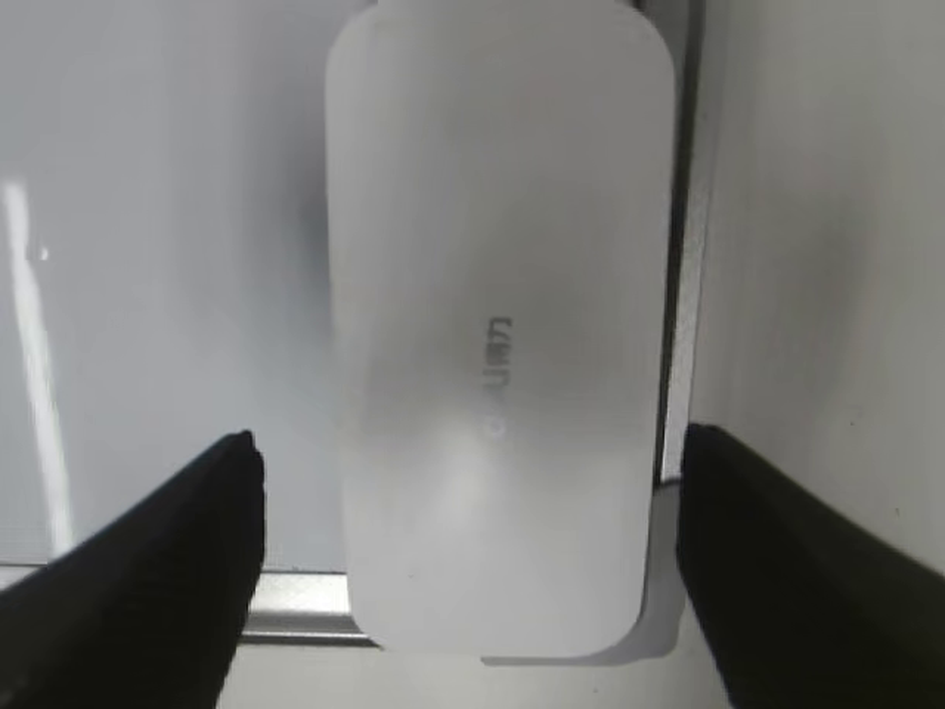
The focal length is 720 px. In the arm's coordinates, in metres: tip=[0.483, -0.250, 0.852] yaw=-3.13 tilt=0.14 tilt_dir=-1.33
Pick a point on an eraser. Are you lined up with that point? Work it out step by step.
Eraser: at (496, 340)
Spot straight below the gripper: (470, 412)
Gap right in the image ~ 0.005 m
Gap up in the image ~ 0.015 m
Image right, in the arm's axes = (cos(yaw), sin(yaw)) = (cos(-3.13), sin(-3.13)) = (-1.000, -0.012)
Image up, in the arm's axes = (-sin(yaw), cos(yaw)) = (0.012, -1.000)
Move = gap right * image right + gap up * image up = 0.005 * (-1.000, -0.012) + 0.015 * (0.012, -1.000) = (-0.005, -0.015) m
New position = tip + move = (0.483, -0.250) + (-0.005, -0.015) = (0.478, -0.265) m
Distance to move = sqrt((-0.005)**2 + (-0.015)**2) = 0.016 m
Lined up (within 0.02 m)? 0.016 < 0.02, so yes
